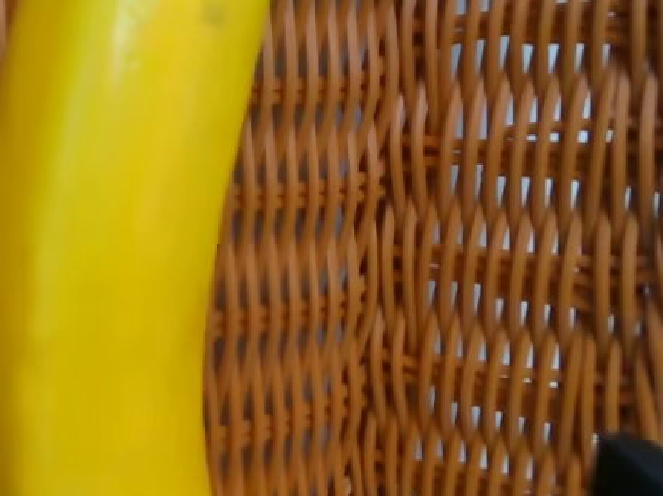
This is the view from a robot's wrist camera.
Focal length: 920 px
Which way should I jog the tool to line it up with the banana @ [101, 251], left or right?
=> left
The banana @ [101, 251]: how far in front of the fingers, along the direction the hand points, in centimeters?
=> 2.1 cm
